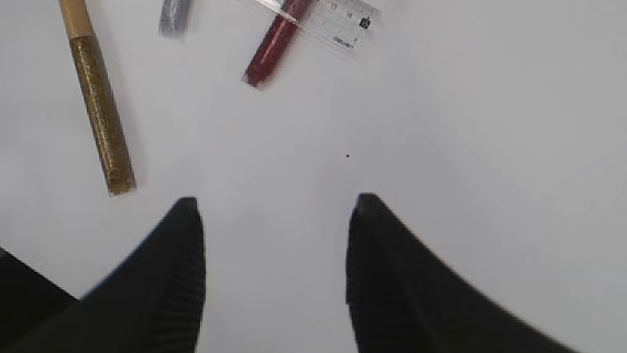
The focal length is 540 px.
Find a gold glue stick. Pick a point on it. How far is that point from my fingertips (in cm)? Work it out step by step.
Where the fingertips would meet: pixel (272, 211), depth ≈ 12.1 cm
Gold glue stick: pixel (102, 112), depth ≈ 32.4 cm
Forward = object depth - fingertip depth = 32.4 - 12.1 = 20.3 cm
Right of the fingertips ≈ -10.4 cm
Down from the fingertips ≈ -1.7 cm
Distance = √(forward² + right² + down²) = √(20.3² + (-10.4)² + (-1.7)²) = 22.9 cm
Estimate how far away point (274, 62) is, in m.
0.31
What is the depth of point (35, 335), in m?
0.07
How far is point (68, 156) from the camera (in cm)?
34.1
